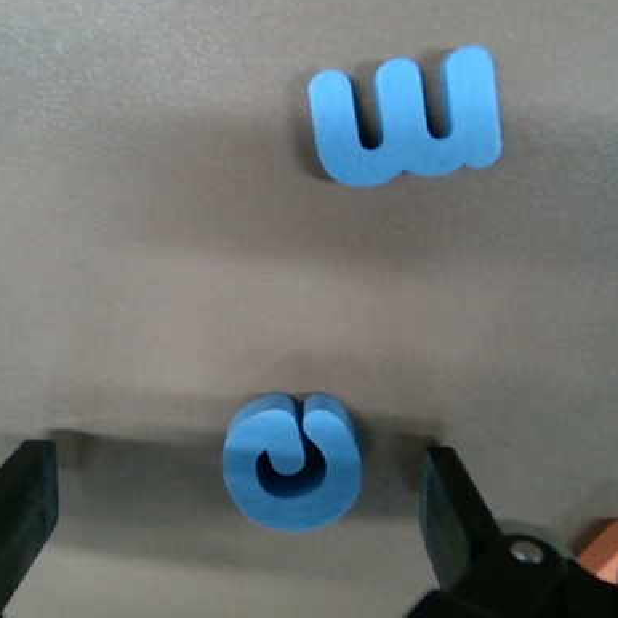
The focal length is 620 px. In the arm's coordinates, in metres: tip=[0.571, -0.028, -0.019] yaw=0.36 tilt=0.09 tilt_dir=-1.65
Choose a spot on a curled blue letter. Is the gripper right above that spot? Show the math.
Curled blue letter: pixel (293, 461)
Spot straight below the gripper: (239, 475)
Offset right in the image: about 0.015 m
Offset up in the image: about 0.016 m
Image right, in the arm's axes = (cos(yaw), sin(yaw)) = (cos(0.36), sin(0.36)) = (0.936, 0.352)
Image up, in the arm's axes = (-sin(yaw), cos(yaw)) = (-0.352, 0.936)
Move = offset right * image right + offset up * image up = 0.015 * (0.936, 0.352) + 0.016 * (-0.352, 0.936) = (0.008, 0.020) m
Goal = tip + move = (0.571, -0.028) + (0.008, 0.020) = (0.579, -0.008) m
Distance to move = sqrt(0.008^2 + 0.020^2) = 0.022 m
Lined up (within 0.02 m)? 0.022 >= 0.02, so no
